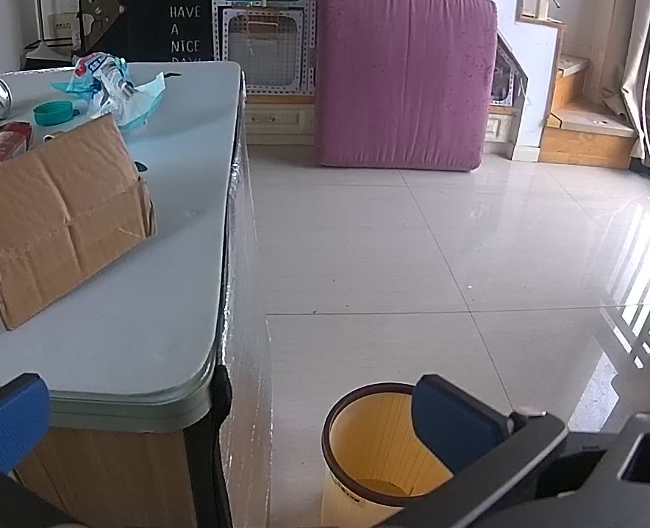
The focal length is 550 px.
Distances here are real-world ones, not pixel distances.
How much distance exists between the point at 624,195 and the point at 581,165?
31.9cm

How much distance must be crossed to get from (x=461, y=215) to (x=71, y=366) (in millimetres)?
1902

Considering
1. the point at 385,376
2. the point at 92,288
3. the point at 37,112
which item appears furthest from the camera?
the point at 385,376

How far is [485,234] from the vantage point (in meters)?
1.922

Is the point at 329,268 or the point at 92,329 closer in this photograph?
the point at 92,329

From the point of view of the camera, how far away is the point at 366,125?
2.166 m

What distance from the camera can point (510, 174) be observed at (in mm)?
2396

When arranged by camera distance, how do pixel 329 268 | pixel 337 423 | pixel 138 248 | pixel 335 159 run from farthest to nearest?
pixel 335 159
pixel 329 268
pixel 337 423
pixel 138 248

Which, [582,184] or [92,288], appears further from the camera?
[582,184]

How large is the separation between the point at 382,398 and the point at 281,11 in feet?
5.621

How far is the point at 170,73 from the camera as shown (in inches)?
29.29

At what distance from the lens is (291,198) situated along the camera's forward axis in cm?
203.7

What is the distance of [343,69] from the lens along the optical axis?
2038 millimetres

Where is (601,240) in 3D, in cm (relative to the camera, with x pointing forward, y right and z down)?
(197.9, 110.4, -8.6)

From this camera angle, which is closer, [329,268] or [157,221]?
[157,221]

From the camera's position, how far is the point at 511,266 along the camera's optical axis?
1.772 m

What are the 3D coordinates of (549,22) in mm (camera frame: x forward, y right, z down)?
(2203, 1071, -1078)

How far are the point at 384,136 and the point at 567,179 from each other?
0.949 m

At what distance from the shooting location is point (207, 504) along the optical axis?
33.3cm

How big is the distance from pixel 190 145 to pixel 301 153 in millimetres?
1914

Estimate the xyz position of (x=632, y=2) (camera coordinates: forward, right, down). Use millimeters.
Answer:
(2420, 1750, -1377)

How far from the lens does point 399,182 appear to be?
2.219m

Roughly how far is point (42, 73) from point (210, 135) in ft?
1.479
